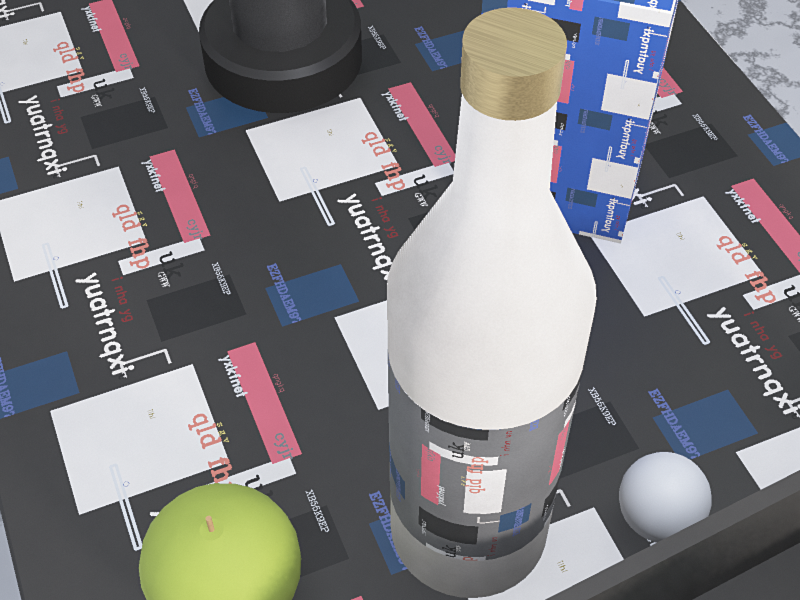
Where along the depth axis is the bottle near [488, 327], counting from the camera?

40.5 centimetres

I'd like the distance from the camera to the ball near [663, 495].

54.9 centimetres

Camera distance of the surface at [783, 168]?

72.9 centimetres

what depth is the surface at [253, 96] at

74.5 centimetres

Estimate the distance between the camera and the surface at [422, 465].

48.1 centimetres

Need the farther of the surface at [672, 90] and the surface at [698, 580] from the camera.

the surface at [672, 90]

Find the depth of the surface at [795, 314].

66.2 centimetres

